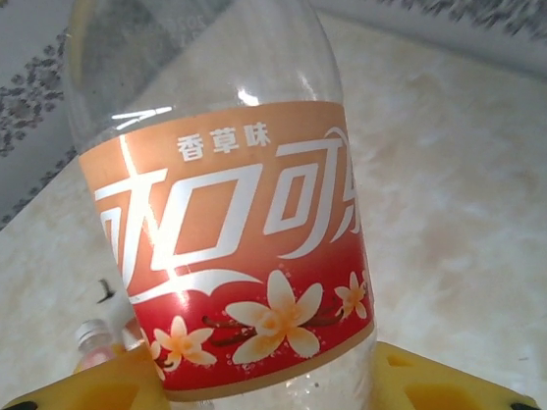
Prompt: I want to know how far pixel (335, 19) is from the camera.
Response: 53.9cm

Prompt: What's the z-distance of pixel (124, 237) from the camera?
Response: 6.9cm

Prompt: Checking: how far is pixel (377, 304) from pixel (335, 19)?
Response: 39.8cm

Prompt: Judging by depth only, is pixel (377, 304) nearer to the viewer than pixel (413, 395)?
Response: no

